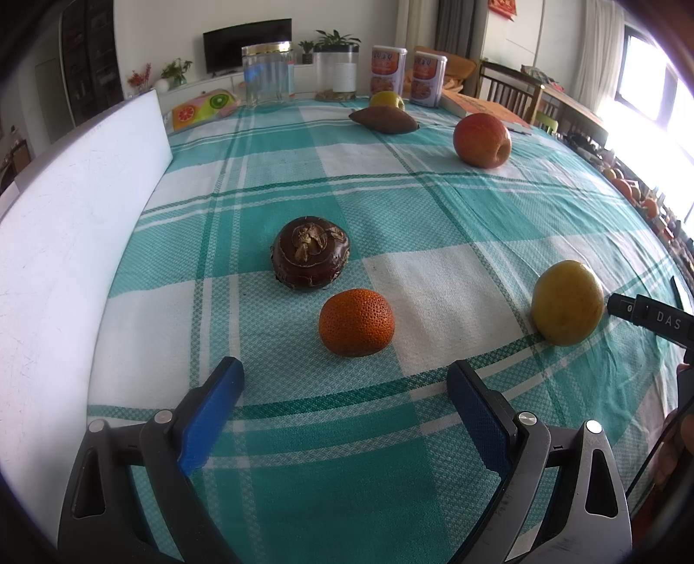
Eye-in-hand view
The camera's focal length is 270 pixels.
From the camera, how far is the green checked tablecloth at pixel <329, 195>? 19.8 cm.
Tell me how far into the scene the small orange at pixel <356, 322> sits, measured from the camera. 10.2 cm.
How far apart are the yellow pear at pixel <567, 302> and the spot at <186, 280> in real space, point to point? 21.5 cm.
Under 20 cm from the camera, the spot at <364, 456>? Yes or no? Yes.
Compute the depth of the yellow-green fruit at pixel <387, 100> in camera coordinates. 30.0 cm.
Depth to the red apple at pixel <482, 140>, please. 21.9 cm.
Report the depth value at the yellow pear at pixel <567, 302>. 10.3 cm.
